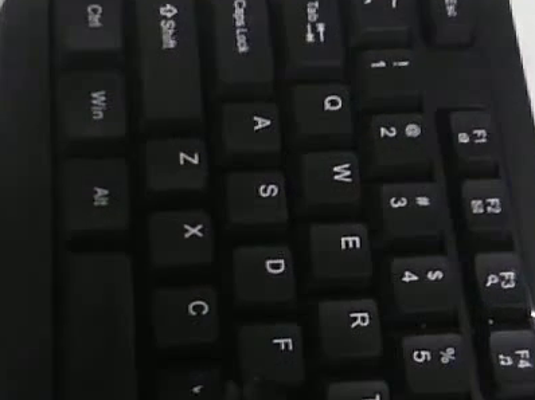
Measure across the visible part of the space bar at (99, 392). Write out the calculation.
Real size ≈ 1.7 cm
Edges: (61, 392), (136, 392)
Size in pixels = 136 − 61 = 75 px
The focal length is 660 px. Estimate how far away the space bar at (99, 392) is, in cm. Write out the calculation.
Distance = focal length × real size ÷ size in pixels = 660 × 1.7 ÷ 75 = 15.0 cm
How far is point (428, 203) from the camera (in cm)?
16.3
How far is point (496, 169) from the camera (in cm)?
16.9
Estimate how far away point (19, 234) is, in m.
0.157
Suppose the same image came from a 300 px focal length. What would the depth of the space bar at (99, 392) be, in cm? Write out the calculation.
Distance = focal length × real size ÷ size in pixels = 300 × 1.7 ÷ 75 = 6.8 cm
